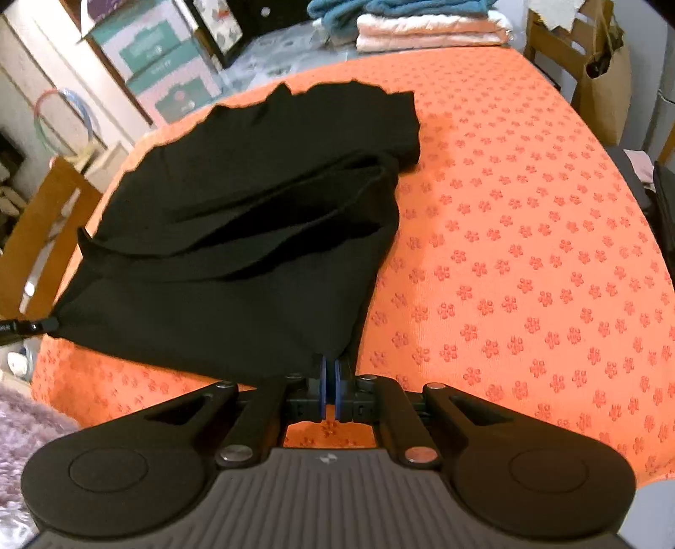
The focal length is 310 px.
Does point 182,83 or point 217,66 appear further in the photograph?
point 217,66

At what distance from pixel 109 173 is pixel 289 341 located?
2.898 meters

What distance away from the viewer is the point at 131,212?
37.8 centimetres

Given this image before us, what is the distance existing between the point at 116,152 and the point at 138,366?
9.489 feet

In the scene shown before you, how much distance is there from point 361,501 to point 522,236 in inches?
9.13

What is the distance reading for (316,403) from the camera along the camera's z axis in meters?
0.095

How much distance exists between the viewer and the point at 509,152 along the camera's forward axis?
0.252m

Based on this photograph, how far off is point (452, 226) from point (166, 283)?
0.823 ft

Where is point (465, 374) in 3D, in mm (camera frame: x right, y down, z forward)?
(85, 55, 179)

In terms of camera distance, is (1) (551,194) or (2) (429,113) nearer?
(1) (551,194)

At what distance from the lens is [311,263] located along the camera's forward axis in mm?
217

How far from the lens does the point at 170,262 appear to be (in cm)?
27.2

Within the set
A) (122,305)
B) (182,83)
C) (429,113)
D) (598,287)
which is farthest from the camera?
(182,83)

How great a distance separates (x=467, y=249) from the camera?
0.718 feet

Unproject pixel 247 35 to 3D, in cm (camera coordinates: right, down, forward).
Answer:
(-26.4, -80.8, 74.6)

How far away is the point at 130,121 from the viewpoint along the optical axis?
219.8 centimetres

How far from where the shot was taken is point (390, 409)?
0.076m

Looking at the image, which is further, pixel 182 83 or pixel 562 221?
pixel 182 83

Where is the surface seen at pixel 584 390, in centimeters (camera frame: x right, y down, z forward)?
(16.5, 6.7, 14.5)

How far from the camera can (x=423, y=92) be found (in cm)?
33.7

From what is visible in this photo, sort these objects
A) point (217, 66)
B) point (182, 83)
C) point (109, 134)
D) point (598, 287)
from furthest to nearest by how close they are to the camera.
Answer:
point (109, 134), point (217, 66), point (182, 83), point (598, 287)

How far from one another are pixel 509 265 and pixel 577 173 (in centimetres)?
14.2

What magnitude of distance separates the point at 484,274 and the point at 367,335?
9.5cm
